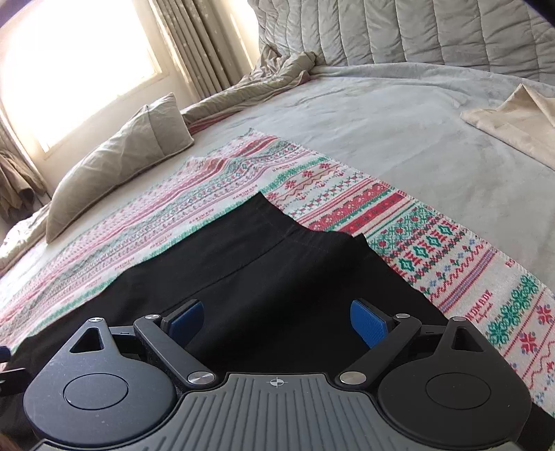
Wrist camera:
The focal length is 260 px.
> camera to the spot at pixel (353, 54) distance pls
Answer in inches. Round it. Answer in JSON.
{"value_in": 28}
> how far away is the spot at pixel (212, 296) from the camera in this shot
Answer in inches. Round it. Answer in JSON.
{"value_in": 8}
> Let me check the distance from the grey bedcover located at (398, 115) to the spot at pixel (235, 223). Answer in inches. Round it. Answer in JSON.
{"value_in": 14}
